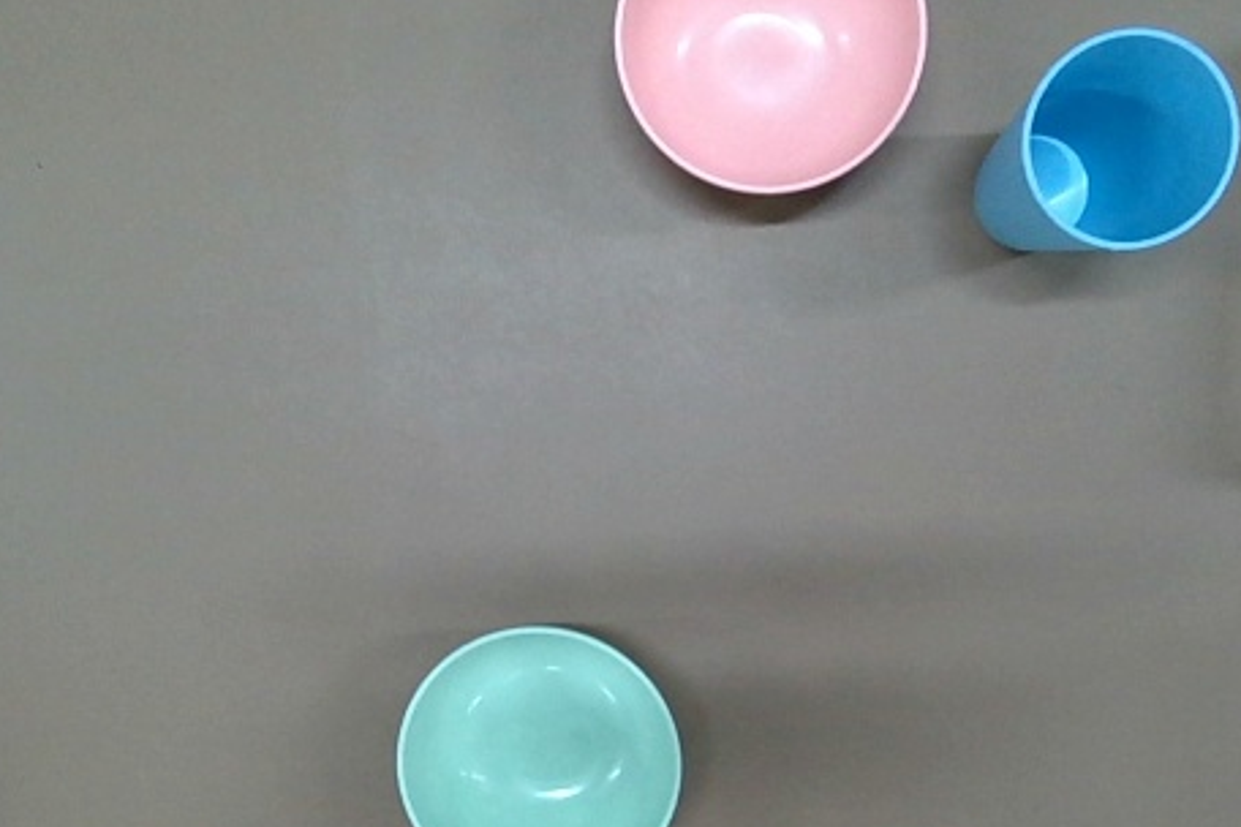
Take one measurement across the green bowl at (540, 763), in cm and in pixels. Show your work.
Real span: about 13.8 cm
Edge pixels: (395, 764), (681, 764)
Span in pixels = 681 - 395 = 286 px
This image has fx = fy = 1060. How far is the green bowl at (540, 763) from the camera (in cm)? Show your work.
Distance = focal length * real span / span in pixels = 1060 * 13.8 / 286 = 51.1 cm
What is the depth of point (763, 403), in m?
0.527
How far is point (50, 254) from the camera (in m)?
0.533
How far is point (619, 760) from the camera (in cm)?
53.7
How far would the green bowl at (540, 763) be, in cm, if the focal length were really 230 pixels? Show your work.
Distance = focal length * real span / span in pixels = 230 * 13.8 / 286 = 11.1 cm
